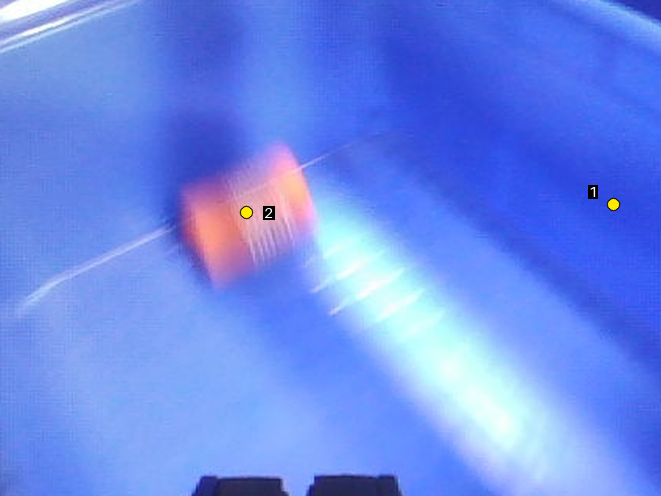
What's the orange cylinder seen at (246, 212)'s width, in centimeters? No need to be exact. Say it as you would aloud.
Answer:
Nine centimetres.
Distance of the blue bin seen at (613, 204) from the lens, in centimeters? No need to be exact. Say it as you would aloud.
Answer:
Thirty-nine centimetres.
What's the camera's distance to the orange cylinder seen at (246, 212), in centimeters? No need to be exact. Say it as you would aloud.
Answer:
Forty-eight centimetres.
